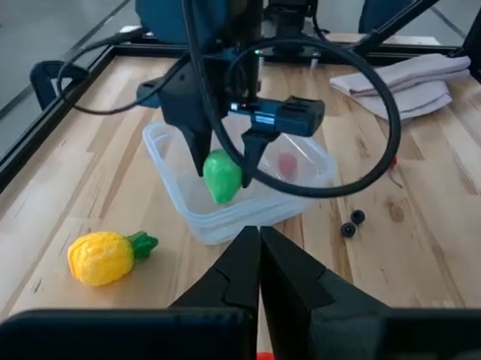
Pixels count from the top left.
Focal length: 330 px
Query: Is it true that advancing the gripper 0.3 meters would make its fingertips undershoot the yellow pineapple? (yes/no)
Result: No
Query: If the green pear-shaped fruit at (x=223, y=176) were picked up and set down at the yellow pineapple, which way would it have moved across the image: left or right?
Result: left
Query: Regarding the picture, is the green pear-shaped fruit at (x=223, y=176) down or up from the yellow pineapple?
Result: up
